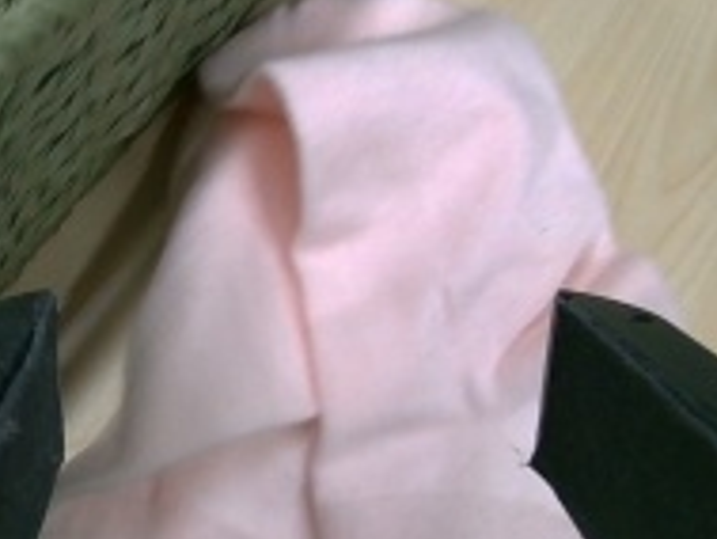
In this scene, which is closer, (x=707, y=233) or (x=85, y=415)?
(x=85, y=415)

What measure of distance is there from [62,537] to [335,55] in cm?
11.6

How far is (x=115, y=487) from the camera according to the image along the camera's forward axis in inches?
6.16

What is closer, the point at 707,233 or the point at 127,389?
the point at 127,389

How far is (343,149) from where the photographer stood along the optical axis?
7.13 inches

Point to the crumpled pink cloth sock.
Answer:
[388, 313]

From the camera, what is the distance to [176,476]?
0.529ft

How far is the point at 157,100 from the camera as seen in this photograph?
0.177 meters

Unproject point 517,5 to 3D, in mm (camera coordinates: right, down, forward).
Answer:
(42, -72, 236)

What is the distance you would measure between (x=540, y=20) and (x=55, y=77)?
0.156 m

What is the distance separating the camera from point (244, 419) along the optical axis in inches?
6.69

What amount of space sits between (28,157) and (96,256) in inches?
1.79

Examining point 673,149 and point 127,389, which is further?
point 673,149

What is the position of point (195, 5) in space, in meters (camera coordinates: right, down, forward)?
(-0.032, -0.051, 0.159)

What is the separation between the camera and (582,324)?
0.096 meters

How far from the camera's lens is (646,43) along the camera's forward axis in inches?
9.78

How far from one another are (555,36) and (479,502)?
0.424ft

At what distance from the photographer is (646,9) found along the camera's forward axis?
0.830 ft
